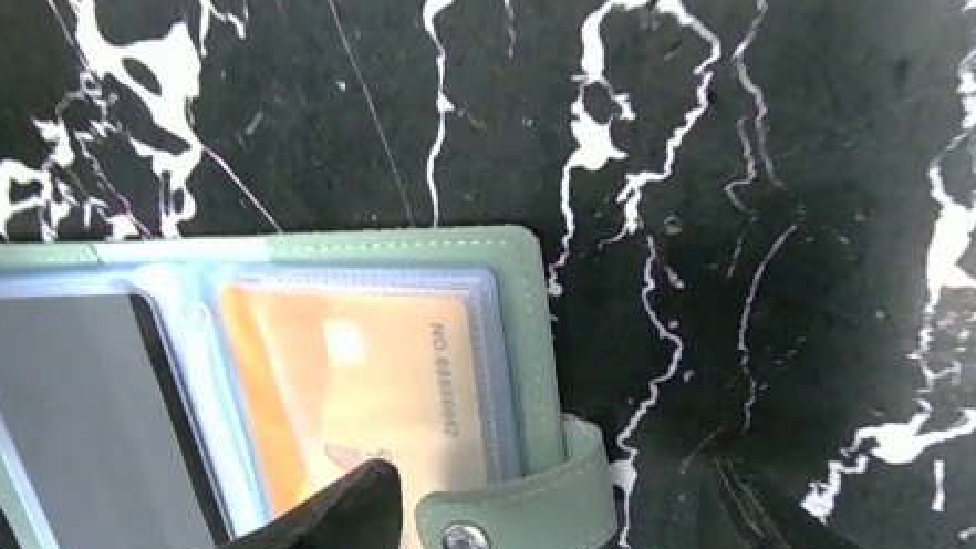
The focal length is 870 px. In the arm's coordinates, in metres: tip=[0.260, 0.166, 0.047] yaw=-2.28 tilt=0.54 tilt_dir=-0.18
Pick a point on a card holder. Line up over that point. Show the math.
Card holder: at (153, 395)
Spot straight below the gripper: (597, 395)
Error right in the picture ≈ -0.101 m
Error up in the picture ≈ -0.009 m
Picture right, in the arm's axes = (cos(yaw), sin(yaw)) = (cos(-2.28), sin(-2.28)) = (-0.651, -0.759)
Picture up, in the arm's axes = (-sin(yaw), cos(yaw)) = (0.759, -0.651)
Move = error right × picture right + error up × picture up = -0.101 × (-0.651, -0.759) + (-0.009) × (0.759, -0.651) = (0.059, 0.083) m
New position = tip + move = (0.260, 0.166) + (0.059, 0.083) = (0.319, 0.249) m
Length of the move = √(0.059² + 0.083²) = 0.102 m
Lined up before the move (within 0.02 m)? 0.102 ≥ 0.02, so no
